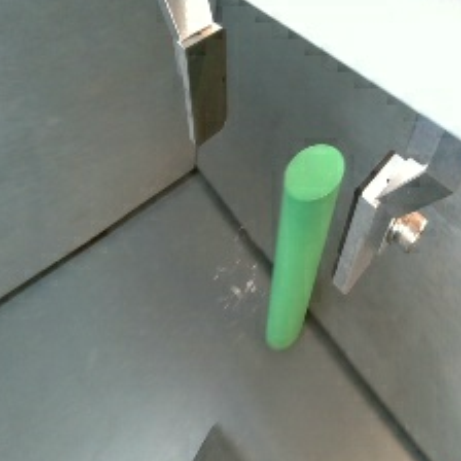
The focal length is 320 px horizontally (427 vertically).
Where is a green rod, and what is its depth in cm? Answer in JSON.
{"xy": [313, 180], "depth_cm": 18.6}
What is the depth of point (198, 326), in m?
0.306
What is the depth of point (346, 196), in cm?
29.2
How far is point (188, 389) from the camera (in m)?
0.279
